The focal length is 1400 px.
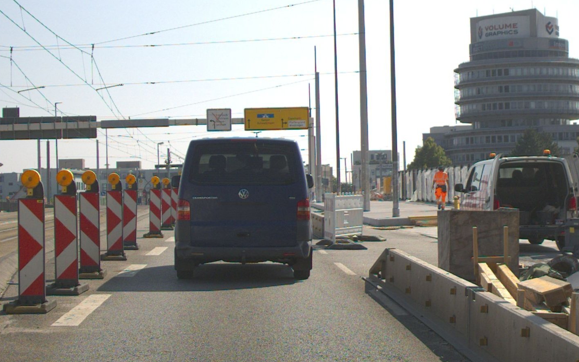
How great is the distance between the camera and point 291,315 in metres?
14.5

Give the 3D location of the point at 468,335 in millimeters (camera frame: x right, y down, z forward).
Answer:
(1523, 1305, 11886)

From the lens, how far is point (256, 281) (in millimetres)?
19057

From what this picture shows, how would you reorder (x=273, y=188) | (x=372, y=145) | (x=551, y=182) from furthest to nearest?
1. (x=372, y=145)
2. (x=551, y=182)
3. (x=273, y=188)

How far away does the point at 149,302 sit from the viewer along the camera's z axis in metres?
15.8

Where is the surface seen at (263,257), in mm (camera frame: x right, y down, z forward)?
(-342, 981, 17935)

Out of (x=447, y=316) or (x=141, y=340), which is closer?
(x=141, y=340)

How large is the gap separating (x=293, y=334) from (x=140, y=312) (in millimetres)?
2499

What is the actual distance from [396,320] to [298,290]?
3.79 meters

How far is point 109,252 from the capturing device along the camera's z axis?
19.6 meters

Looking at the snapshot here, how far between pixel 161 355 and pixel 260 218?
21.7 ft

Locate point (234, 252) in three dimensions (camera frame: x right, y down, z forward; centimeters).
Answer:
(-70, 92, 1791)

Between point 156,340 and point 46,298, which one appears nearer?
point 156,340

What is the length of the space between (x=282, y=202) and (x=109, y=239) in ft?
9.55

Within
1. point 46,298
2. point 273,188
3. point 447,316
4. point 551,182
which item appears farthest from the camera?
point 551,182

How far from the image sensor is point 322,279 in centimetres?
1921

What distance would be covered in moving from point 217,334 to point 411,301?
355 centimetres

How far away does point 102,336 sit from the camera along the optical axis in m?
12.7

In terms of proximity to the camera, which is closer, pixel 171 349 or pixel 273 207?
pixel 171 349

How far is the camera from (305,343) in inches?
477

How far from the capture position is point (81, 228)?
16854mm

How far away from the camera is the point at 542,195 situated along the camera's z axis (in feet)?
99.7

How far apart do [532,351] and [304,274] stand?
440 inches
